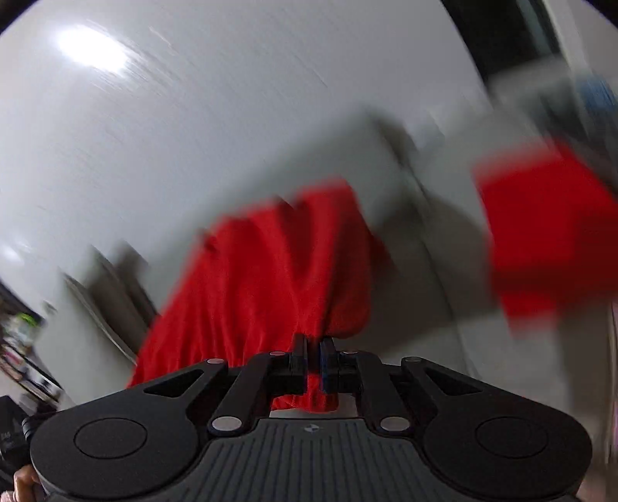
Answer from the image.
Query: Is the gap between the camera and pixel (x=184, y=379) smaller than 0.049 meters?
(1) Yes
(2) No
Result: (2)
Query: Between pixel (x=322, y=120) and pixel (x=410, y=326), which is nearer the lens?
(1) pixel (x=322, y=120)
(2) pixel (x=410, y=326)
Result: (2)
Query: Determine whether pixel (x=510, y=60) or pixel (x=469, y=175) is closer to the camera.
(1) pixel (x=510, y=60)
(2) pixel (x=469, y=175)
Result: (2)
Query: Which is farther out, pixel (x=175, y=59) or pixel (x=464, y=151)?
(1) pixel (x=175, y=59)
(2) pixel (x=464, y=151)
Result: (1)
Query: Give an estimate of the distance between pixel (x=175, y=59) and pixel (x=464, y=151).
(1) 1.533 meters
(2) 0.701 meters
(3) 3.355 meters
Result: (2)
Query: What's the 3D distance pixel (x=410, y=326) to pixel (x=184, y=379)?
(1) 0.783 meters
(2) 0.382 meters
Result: (2)
